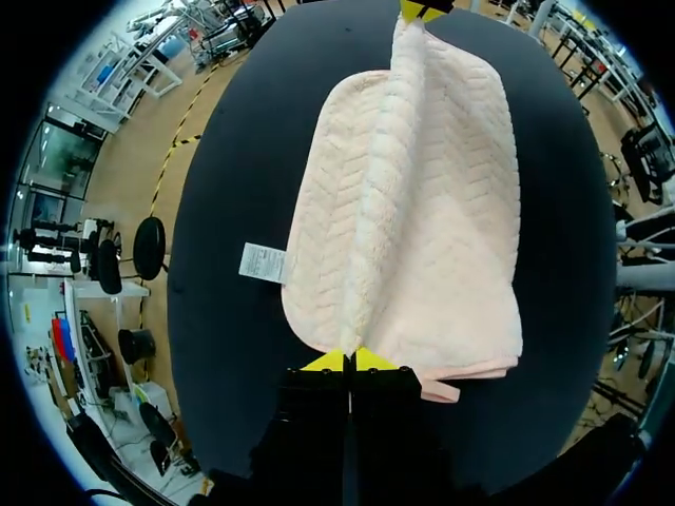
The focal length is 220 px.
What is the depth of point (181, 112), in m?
1.203
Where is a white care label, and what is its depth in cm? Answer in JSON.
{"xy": [261, 263], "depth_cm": 20.4}
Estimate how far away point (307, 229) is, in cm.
20.8
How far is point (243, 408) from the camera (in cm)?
21.1
